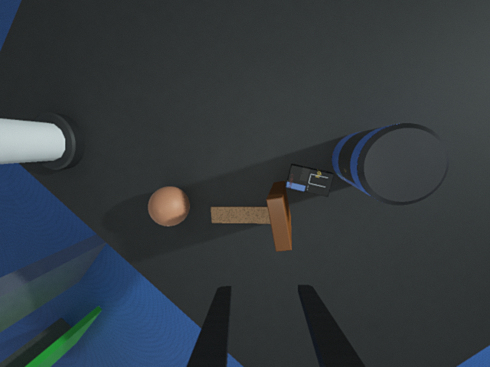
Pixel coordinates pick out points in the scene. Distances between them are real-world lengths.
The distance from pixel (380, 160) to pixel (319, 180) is 109 mm.
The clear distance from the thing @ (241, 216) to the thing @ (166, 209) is 31 mm.
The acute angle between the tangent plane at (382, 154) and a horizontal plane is 0°.
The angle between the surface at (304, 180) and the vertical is 90°.
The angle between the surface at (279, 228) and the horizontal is 0°.
